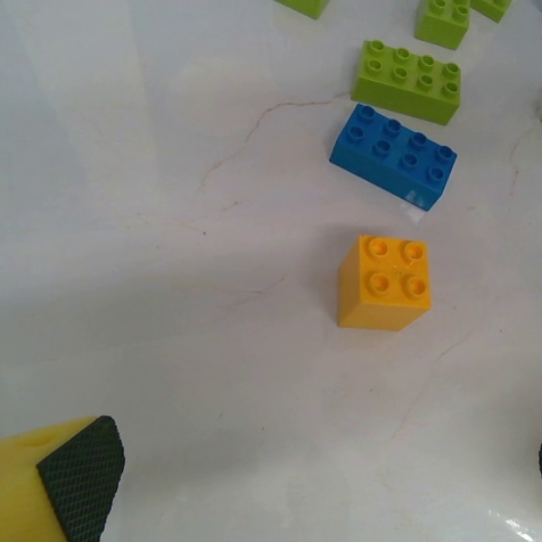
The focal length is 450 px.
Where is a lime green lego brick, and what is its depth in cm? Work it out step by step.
Location: (397, 80)
Endpoints: (359, 68), (459, 96)
Apparent span = √((459 − 359)² + (96 − 68)²) = 104 px
Actual span ≈ 6.2 cm
Distance from the camera = focal length × actual span / apparent span = 450 × 6.2 / 104 = 26.8 cm
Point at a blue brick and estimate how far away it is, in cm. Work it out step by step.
Location: (393, 156)
Endpoints: (343, 130), (445, 183)
Apparent span = √((445 − 343)² + (183 − 130)²) = 115 px
Actual span ≈ 6.1 cm
Distance from the camera = focal length × actual span / apparent span = 450 × 6.1 / 115 = 23.9 cm
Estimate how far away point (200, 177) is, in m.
0.232
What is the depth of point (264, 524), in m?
0.179
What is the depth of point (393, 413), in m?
0.207
